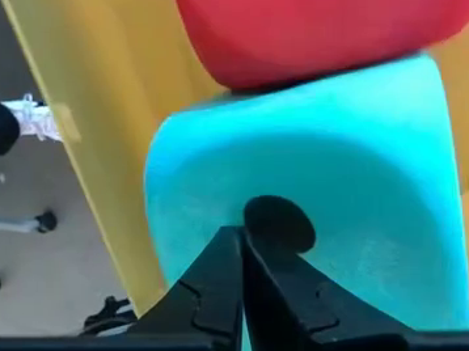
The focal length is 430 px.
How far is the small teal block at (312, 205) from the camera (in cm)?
10.2
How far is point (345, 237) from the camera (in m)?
0.101
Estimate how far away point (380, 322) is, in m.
0.061
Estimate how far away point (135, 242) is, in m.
0.186
